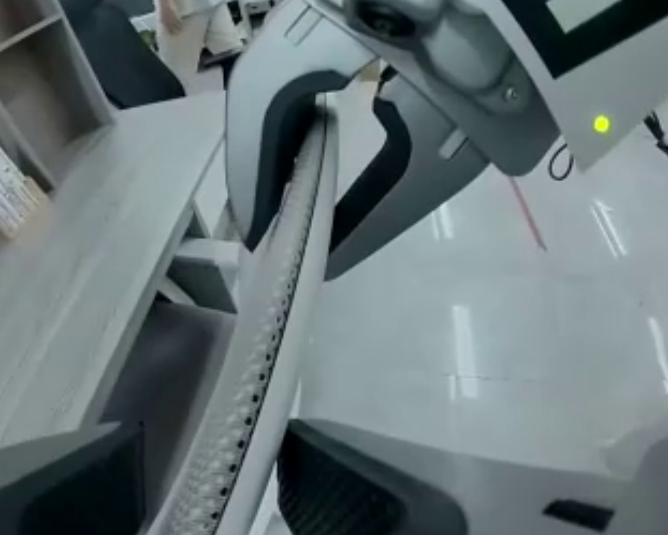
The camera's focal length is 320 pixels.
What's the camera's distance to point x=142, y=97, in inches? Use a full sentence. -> Point x=142, y=97 appears at a camera distance of 33.7 inches.
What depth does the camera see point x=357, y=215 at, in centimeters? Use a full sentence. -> From where the picture was taken, point x=357, y=215 is about 13.9 centimeters away.
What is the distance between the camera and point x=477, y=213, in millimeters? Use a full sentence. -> The range from the camera to point x=477, y=213 is 1399 millimeters.
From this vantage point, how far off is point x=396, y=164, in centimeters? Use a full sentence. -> In this image, the depth of point x=396, y=164 is roughly 12.9 centimeters.
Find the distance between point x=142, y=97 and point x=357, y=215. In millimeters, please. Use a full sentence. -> Point x=142, y=97 and point x=357, y=215 are 1089 millimeters apart.
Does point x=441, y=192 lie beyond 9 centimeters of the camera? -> Yes.
